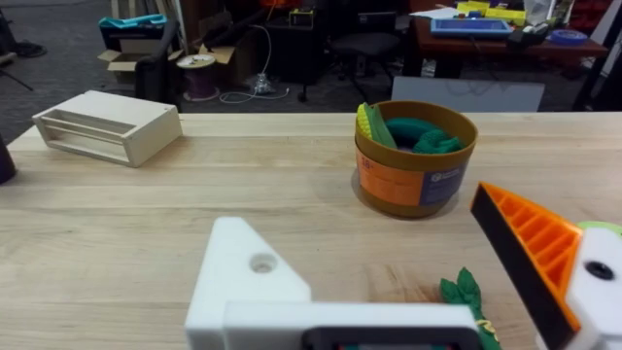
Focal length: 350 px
How long is the pale wooden box please? Report lengths in inches. 8.2 inches.
